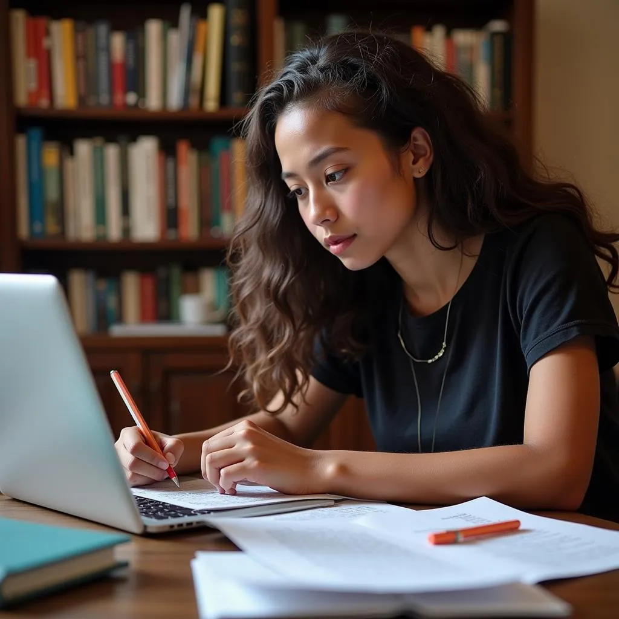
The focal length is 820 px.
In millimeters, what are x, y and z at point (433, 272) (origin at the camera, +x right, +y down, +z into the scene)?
(217, -64, 1430)

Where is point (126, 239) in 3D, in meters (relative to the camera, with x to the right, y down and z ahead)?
(-0.59, -0.23, 2.62)

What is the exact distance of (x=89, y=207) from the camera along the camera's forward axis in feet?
8.55

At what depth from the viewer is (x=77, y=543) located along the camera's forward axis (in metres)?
0.70

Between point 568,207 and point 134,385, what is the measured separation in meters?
1.58

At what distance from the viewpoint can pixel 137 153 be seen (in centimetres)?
260

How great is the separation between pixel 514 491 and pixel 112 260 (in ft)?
7.02

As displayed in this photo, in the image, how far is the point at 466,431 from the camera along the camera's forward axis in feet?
4.34

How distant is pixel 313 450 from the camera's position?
1021 millimetres

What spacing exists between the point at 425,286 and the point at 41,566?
36.5 inches

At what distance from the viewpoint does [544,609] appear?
0.58 meters

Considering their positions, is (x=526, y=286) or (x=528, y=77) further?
(x=528, y=77)

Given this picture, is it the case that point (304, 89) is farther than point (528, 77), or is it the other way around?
point (528, 77)

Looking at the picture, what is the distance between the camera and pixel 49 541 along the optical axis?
712 mm

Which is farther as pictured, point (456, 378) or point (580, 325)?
point (456, 378)

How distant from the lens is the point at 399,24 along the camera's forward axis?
281 cm

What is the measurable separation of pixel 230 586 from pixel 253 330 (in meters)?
0.93

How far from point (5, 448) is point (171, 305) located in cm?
178

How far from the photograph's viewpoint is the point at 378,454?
3.31ft

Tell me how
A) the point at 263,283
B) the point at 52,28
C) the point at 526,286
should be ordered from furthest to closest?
the point at 52,28, the point at 263,283, the point at 526,286

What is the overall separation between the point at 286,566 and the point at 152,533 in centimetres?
26

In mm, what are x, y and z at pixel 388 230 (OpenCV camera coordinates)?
(127, -127, 1320)

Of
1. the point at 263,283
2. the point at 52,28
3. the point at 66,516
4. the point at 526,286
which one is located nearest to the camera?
the point at 66,516
